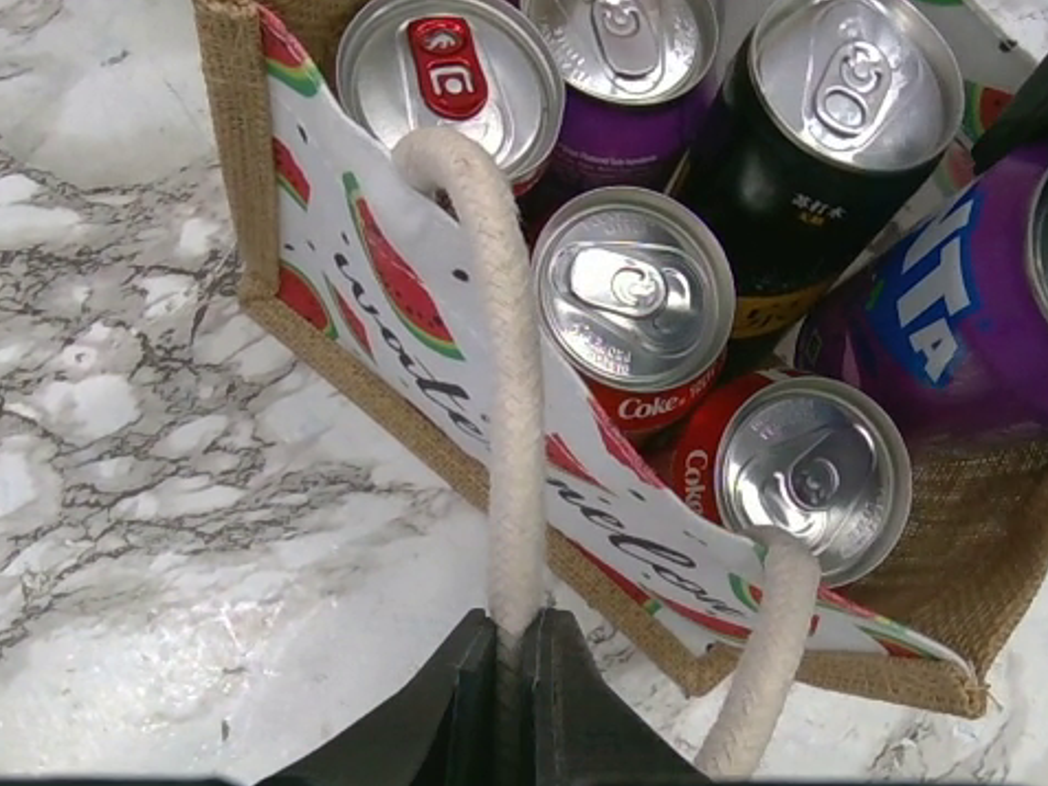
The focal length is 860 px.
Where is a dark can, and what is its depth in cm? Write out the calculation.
Location: (835, 115)
Edge pixels: (721, 97), (874, 233)
Size in pixels = √((874 − 721)² + (233 − 97)²) = 205 px
Physical size ≈ 5.0 cm
Depth = focal length × physical size ÷ size in pixels = 860 × 5.0 ÷ 205 = 21.0 cm
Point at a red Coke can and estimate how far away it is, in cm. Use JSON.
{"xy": [629, 271], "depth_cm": 21.4}
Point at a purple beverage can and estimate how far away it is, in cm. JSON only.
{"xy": [629, 45], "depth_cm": 22.4}
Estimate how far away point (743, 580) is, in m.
0.188
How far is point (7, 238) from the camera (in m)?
0.291
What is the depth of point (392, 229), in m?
0.180
